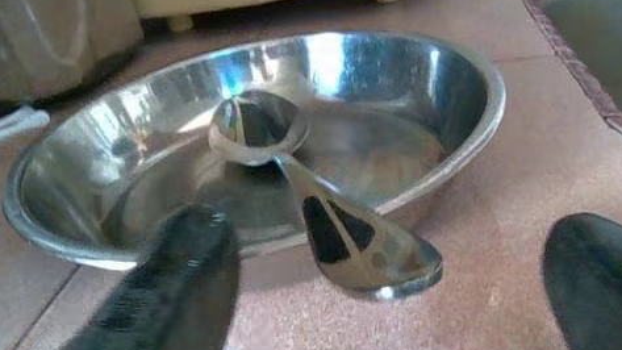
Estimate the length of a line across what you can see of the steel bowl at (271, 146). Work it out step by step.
True size ≈ 15.1 cm
Opposite edges: (5, 200), (504, 100)
Size in pixels = √((504 - 5)² + (200 - 100)²) = 509 px
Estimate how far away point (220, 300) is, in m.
0.090
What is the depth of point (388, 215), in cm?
12.7
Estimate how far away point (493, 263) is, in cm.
14.9
